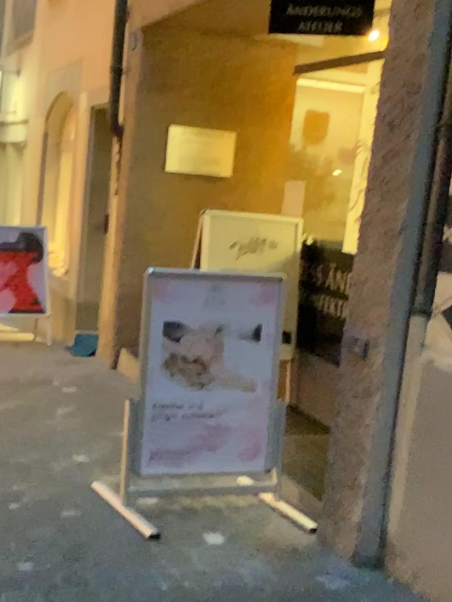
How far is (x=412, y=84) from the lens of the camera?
3.58 meters

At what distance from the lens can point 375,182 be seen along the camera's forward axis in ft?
12.3

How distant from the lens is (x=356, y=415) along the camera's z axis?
3770mm

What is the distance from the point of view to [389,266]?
3.70m

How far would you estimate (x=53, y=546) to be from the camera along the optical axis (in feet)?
11.8

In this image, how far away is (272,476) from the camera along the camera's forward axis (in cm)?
455

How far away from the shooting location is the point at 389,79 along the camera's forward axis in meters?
3.71

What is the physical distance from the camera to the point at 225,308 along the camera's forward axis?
13.7 feet
